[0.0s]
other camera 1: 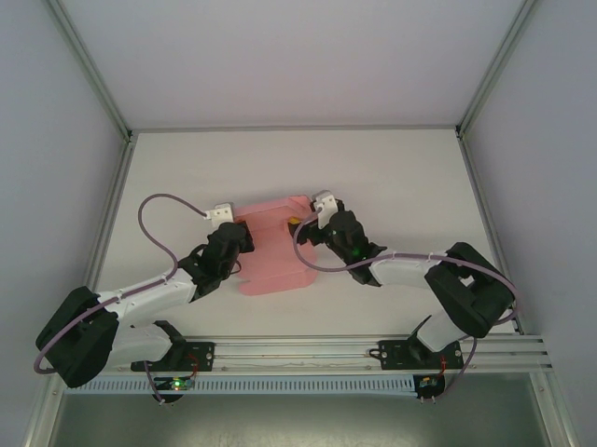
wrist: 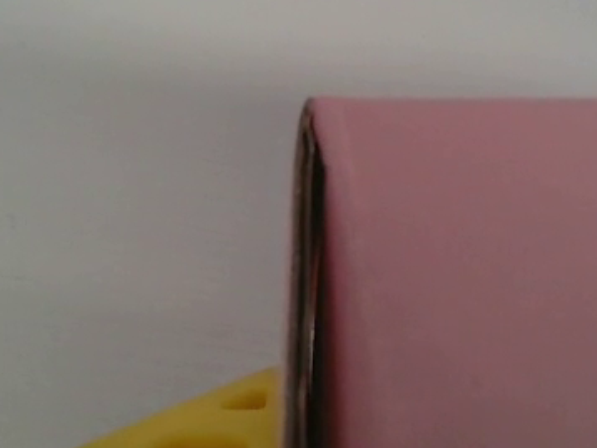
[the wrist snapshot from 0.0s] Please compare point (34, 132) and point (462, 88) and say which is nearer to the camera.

point (34, 132)

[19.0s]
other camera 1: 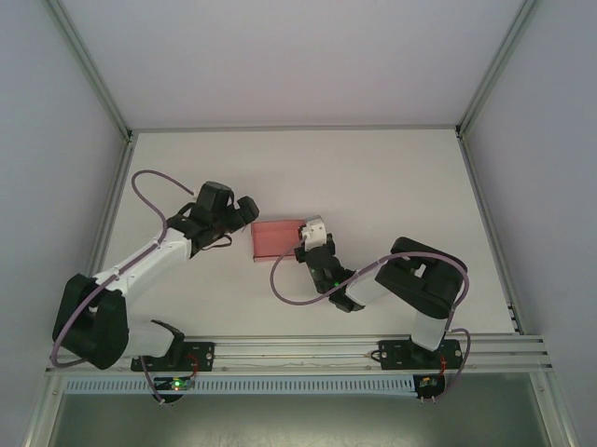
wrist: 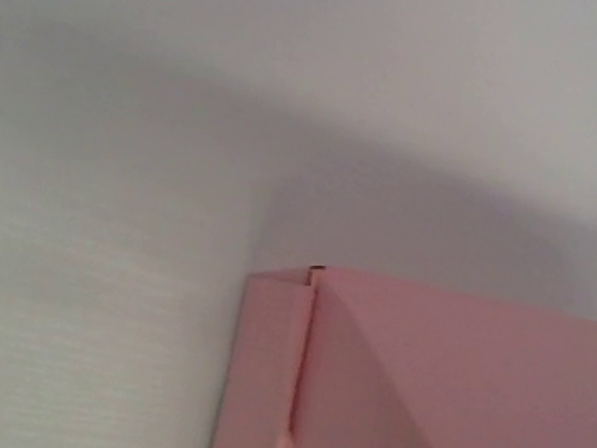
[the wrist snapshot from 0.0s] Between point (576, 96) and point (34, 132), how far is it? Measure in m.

0.254

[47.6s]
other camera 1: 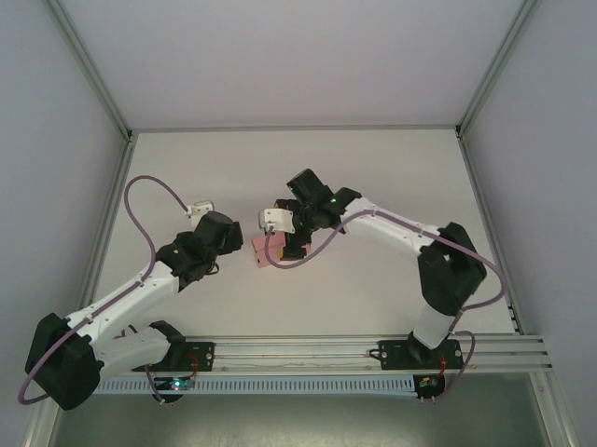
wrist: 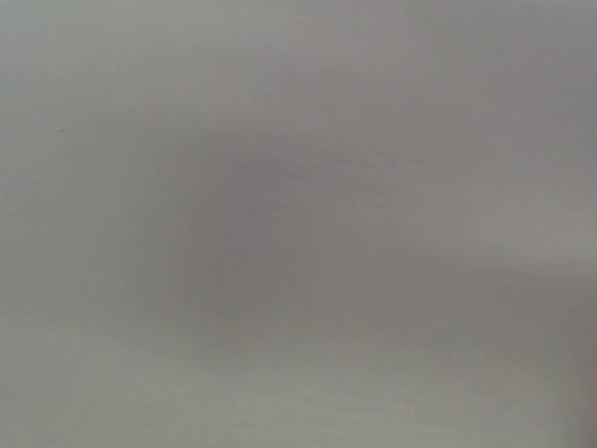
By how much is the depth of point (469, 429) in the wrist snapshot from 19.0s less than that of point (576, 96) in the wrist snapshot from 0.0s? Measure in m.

0.178

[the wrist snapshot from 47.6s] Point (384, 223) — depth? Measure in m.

0.229

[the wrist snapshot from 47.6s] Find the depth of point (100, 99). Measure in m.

0.234

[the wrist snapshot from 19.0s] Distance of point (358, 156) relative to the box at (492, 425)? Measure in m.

0.109

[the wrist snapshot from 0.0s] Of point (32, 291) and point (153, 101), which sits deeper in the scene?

point (153, 101)

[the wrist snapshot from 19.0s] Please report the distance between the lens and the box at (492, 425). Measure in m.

0.149

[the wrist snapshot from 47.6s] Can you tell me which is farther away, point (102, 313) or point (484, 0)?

point (484, 0)

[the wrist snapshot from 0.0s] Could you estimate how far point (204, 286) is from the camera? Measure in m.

0.222

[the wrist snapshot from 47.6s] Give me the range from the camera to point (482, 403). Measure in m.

0.217

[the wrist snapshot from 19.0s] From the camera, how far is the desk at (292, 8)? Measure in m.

0.216

